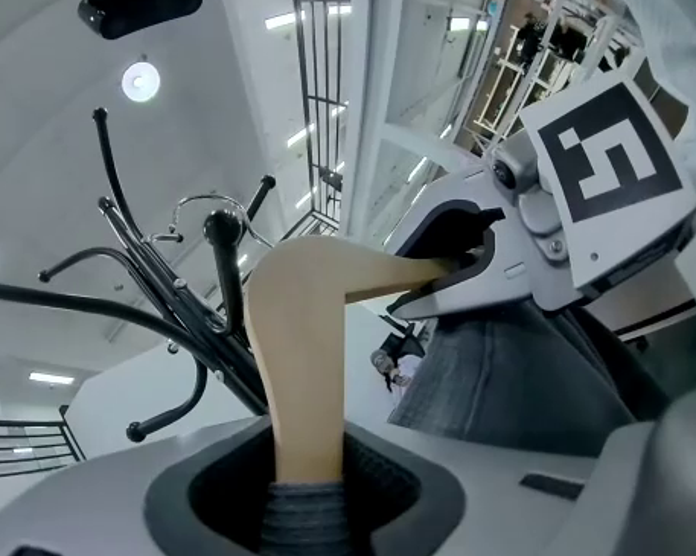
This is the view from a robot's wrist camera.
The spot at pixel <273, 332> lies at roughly 9.6 centimetres from the camera.
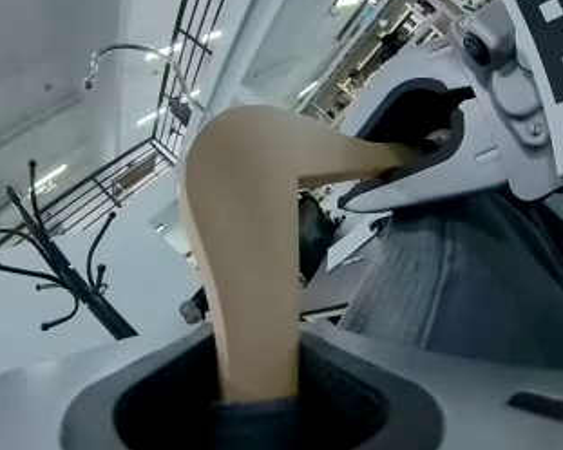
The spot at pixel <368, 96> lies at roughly 16.6 centimetres from the camera.
